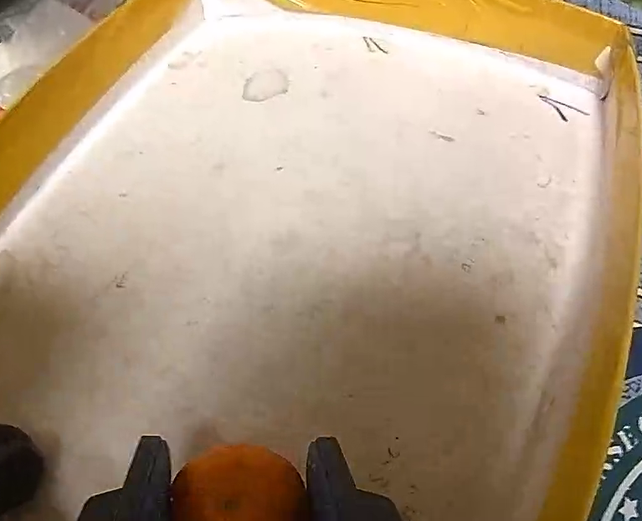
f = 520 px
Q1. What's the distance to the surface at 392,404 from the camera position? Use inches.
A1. 5.6

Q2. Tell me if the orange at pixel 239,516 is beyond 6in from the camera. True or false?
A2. false

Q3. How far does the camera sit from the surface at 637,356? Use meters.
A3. 0.141

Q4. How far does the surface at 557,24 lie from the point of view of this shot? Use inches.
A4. 7.7

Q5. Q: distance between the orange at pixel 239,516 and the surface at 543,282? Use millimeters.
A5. 118

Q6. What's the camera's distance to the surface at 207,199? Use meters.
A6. 0.192

